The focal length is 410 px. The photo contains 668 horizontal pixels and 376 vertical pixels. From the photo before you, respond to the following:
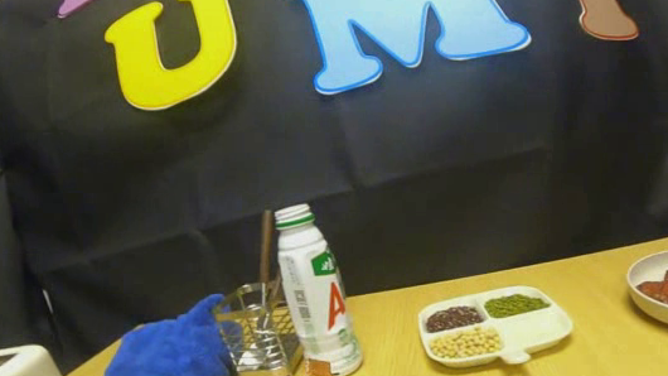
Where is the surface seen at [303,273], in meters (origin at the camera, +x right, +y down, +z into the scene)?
(-0.030, 0.095, 0.395)

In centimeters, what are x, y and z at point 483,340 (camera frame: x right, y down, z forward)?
(15.8, 17.2, 37.9)

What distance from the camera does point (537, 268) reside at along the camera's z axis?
1.931 feet

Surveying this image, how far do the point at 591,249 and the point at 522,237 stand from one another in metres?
0.13

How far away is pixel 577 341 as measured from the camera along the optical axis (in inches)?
13.54

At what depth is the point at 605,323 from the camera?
0.36 meters

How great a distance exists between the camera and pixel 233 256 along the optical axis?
0.71 meters

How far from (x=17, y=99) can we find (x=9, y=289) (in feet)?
1.87

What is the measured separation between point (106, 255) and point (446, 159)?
71.4 centimetres

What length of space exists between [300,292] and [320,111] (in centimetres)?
37.0

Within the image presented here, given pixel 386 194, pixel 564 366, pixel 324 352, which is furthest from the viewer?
pixel 386 194

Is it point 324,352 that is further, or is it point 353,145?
point 353,145

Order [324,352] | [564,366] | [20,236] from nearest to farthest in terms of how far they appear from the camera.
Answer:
[564,366], [324,352], [20,236]

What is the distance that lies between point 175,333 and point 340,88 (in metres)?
0.48

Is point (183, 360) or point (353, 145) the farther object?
point (353, 145)

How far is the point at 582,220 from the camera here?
58.0cm

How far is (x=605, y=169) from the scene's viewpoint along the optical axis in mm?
569

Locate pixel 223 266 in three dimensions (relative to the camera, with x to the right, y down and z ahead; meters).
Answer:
(-0.202, 0.160, 0.720)

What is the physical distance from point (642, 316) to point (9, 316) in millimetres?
1239

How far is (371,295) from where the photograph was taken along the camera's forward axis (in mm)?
641

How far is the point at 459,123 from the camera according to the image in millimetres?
603

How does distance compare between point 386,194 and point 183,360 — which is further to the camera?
point 386,194

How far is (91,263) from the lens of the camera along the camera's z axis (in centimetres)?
80.4
